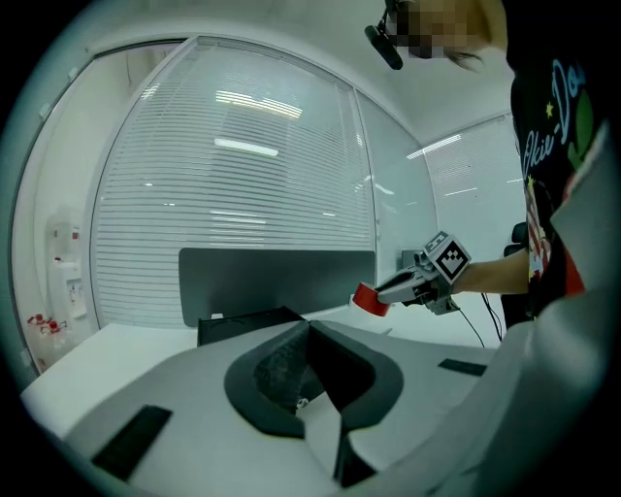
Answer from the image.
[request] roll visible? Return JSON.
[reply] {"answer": true}
